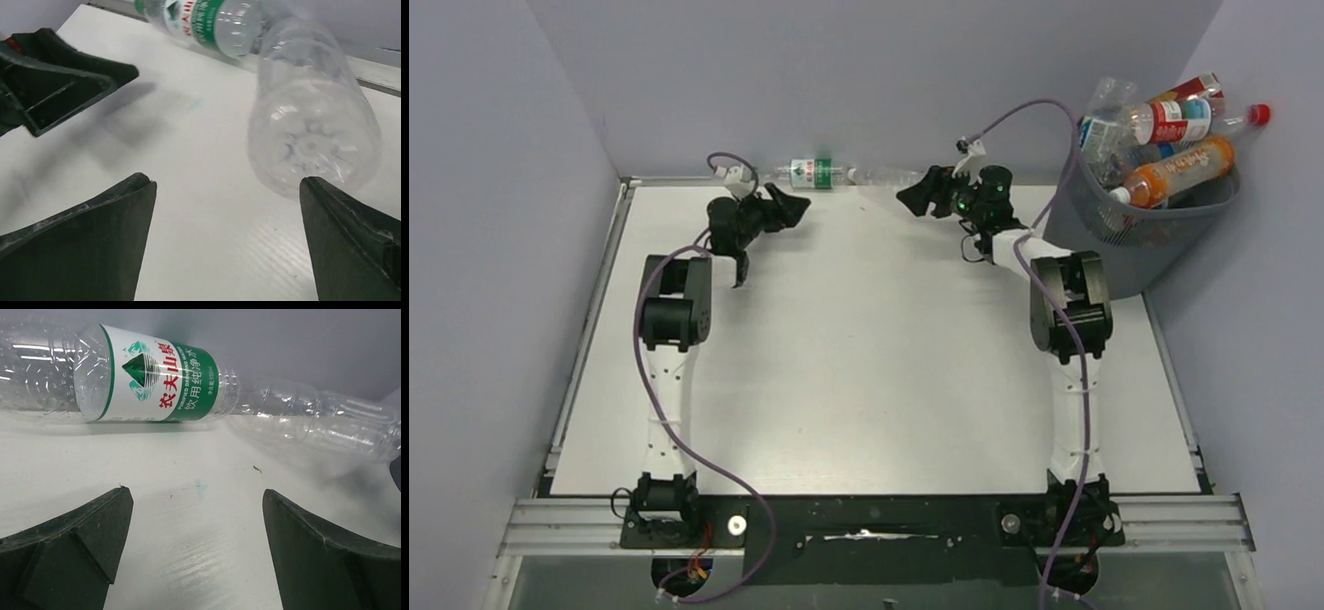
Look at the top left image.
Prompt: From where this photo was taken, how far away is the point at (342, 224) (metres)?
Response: approximately 0.092 metres

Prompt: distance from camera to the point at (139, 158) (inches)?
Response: approximately 14.4 inches

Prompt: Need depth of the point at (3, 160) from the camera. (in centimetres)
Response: approximately 52.0 centimetres

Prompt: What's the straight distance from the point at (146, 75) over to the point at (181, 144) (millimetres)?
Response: approximately 136 millimetres

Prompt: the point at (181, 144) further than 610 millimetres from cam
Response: no

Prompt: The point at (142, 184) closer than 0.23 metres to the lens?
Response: yes

